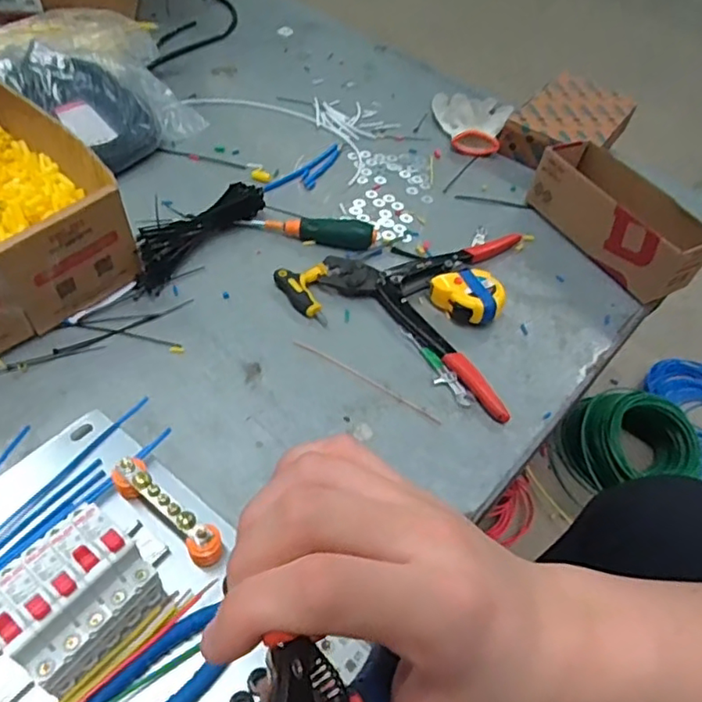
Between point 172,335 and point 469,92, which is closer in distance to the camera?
point 172,335

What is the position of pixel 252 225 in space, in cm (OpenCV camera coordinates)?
(-12.4, -15.7, 74.8)

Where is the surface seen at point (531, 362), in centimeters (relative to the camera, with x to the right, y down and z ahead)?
(19.7, 1.2, 65.5)

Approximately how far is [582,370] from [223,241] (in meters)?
0.441

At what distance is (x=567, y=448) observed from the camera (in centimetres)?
111.0

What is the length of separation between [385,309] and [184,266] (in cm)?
23.5

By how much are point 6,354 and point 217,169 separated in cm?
38.8

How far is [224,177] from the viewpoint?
2.686ft

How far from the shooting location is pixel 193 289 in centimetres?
66.3

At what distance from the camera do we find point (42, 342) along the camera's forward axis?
0.595 meters

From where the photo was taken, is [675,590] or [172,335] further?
[172,335]

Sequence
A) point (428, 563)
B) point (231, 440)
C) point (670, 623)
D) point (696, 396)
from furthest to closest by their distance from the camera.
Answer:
1. point (696, 396)
2. point (231, 440)
3. point (670, 623)
4. point (428, 563)

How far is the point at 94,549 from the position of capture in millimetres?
383

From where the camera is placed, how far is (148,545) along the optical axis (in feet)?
1.496

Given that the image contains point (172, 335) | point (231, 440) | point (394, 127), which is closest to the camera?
point (231, 440)

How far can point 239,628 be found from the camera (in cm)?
17.2

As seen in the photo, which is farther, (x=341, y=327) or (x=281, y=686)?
(x=341, y=327)

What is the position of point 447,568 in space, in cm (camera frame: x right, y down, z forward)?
(3.1, 7.0, 19.1)

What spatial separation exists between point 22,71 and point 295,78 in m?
0.432

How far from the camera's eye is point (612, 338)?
70.5 cm

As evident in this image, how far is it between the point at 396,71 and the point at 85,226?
0.748m

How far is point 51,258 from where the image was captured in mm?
556

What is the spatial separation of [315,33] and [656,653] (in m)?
1.207
